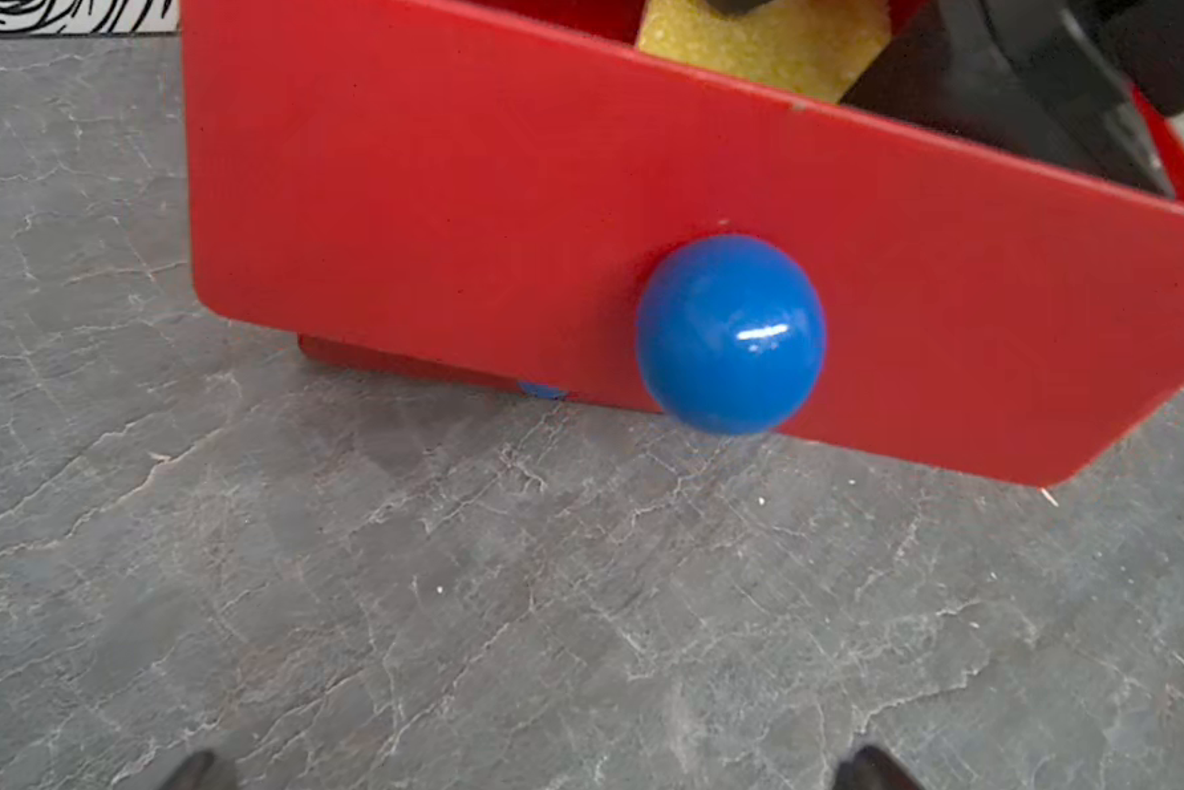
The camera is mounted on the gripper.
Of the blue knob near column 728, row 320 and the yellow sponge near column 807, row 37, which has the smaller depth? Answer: The blue knob.
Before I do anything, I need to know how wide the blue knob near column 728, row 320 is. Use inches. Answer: Approx. 1.2 inches.
